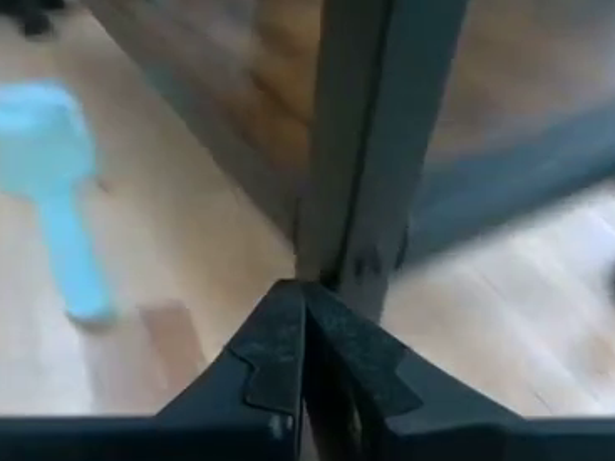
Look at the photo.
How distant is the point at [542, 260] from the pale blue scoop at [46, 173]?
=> 0.258 m
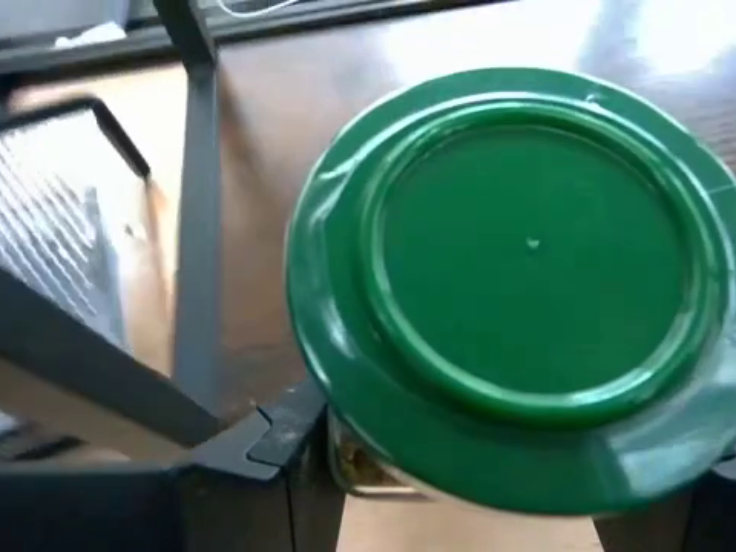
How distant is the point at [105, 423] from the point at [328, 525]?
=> 0.071 m
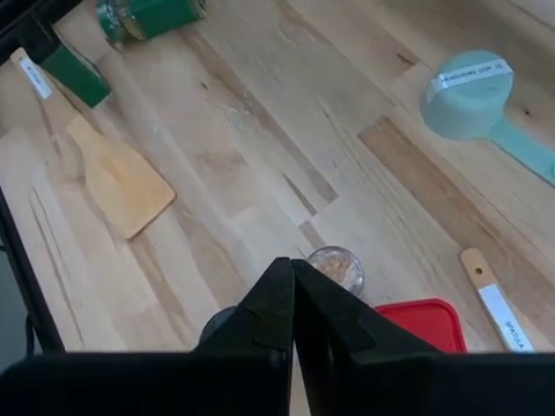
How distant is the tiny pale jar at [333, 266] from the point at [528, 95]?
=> 0.218 m
